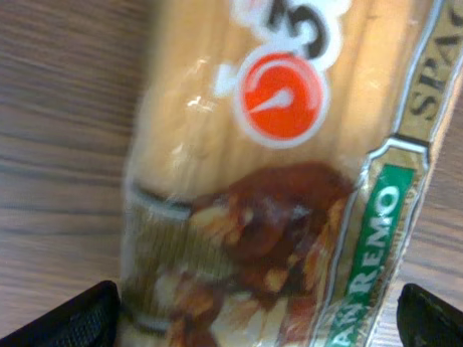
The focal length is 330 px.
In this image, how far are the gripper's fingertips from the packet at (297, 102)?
0.057 m

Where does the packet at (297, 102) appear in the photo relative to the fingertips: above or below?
above

